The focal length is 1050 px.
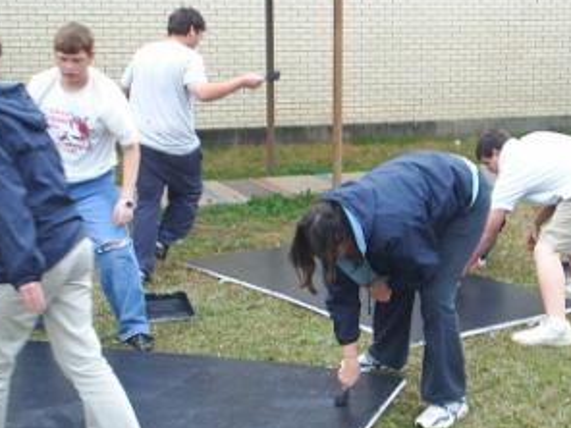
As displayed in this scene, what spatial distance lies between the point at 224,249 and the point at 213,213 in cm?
110

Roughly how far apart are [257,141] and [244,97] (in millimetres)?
582

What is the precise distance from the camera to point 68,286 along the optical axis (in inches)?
138

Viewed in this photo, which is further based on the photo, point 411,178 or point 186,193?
point 186,193

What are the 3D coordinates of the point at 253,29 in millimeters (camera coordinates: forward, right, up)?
(12653, -378, 2208)

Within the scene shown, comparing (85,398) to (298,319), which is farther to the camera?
(298,319)

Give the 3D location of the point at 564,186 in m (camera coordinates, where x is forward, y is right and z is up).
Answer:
(5.29, 1.42, 0.14)

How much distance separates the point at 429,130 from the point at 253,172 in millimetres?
3659

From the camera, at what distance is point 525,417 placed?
4295 mm

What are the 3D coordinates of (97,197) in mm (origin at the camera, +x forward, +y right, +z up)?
(5063, -895, 78)

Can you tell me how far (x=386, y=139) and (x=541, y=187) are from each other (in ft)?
26.4

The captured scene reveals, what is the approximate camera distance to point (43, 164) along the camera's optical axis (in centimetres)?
339

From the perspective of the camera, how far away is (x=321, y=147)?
41.7 ft

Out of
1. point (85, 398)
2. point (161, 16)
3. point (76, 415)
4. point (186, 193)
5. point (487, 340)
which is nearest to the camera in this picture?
point (85, 398)

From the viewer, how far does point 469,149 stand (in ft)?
39.9

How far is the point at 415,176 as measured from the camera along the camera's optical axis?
3911 mm

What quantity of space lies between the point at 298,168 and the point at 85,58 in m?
6.16

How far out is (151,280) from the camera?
663cm

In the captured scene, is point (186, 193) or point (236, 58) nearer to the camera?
point (186, 193)

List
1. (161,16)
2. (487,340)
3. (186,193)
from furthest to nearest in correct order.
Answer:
(161,16) → (186,193) → (487,340)

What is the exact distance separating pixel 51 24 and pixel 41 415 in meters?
8.27

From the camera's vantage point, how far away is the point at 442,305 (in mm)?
4102

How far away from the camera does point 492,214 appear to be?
16.8 ft
